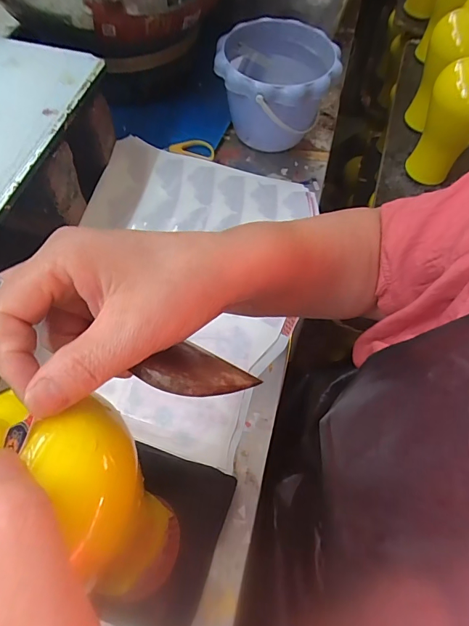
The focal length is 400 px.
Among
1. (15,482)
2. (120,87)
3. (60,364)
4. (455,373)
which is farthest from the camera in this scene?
(120,87)

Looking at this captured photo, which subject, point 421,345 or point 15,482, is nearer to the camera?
point 15,482

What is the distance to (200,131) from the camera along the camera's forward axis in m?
0.626

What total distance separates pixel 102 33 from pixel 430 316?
46.4 cm

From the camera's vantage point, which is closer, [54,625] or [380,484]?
[54,625]

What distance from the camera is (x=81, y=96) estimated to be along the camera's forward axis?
1.364 feet

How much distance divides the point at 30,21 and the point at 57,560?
566mm

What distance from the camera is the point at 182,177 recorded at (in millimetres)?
536

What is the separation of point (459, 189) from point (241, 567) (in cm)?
34.1

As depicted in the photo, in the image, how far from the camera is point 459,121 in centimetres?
56.1

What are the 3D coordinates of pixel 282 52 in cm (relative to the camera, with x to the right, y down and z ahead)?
(6.8, -37.2, 57.8)

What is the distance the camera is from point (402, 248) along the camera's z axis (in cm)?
29.7

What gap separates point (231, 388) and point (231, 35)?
1.674ft

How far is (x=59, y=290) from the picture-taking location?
0.178 metres

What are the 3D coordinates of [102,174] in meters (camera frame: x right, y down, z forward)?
(-0.162, -0.169, 0.495)

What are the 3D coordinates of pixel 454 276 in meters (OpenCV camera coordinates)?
(0.137, -0.023, 0.253)

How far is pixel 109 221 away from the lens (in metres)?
0.494

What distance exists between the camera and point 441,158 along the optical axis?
2.038 feet

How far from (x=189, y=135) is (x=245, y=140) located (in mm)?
100

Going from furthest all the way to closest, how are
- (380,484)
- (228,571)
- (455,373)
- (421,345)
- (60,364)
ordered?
(228,571)
(421,345)
(380,484)
(455,373)
(60,364)

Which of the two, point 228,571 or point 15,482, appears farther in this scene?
point 228,571

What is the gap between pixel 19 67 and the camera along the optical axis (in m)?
0.431

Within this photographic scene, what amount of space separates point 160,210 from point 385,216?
293mm
